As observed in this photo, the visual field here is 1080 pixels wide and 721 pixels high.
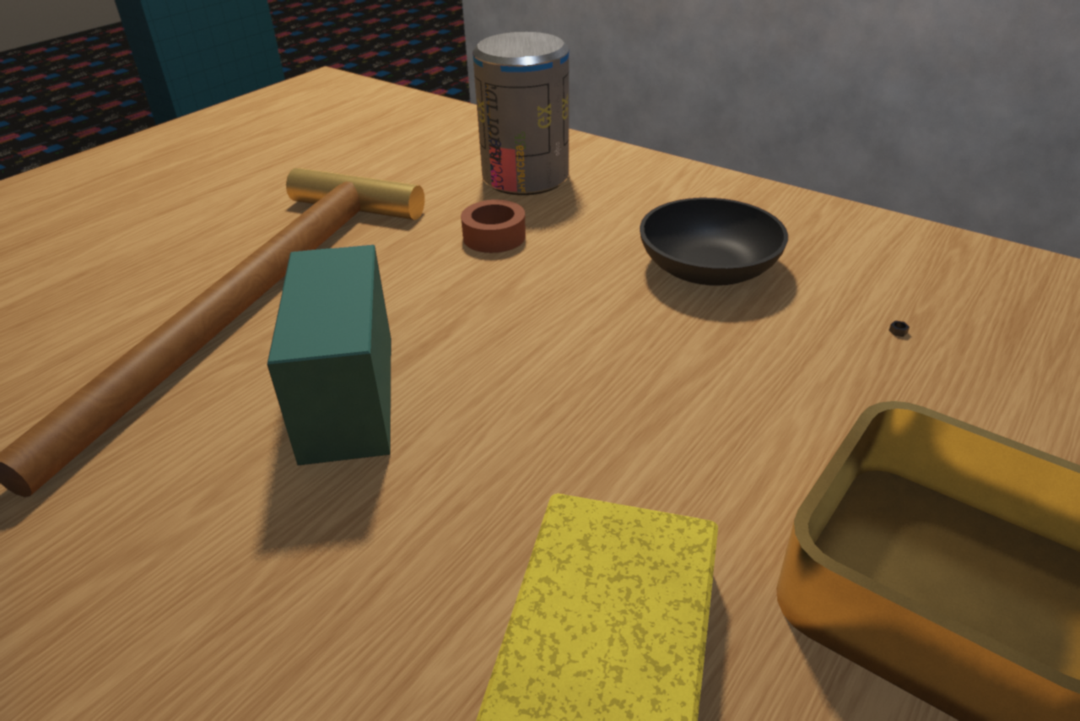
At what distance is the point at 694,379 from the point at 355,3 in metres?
4.627

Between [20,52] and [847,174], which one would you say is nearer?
[847,174]

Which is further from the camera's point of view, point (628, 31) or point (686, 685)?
point (628, 31)

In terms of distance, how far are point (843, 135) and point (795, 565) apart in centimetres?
67.9

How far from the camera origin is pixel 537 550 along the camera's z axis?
0.321 metres

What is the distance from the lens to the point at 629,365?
46.3 cm

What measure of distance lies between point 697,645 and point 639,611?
0.079 feet

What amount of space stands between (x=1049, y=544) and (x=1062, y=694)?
0.112 metres

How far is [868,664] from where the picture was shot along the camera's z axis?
0.306 m

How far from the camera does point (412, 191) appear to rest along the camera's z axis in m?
0.599

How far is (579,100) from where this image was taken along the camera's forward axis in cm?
104.7

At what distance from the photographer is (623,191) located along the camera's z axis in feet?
2.118

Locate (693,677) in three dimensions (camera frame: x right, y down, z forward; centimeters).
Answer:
(5.4, 11.1, 27.6)

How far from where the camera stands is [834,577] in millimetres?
294

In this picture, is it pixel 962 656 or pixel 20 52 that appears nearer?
pixel 962 656

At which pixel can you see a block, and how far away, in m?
[333,355], 0.366 m

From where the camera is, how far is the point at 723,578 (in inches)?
13.53

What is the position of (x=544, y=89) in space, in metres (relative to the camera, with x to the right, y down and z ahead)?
(0.003, -0.203, 0.592)
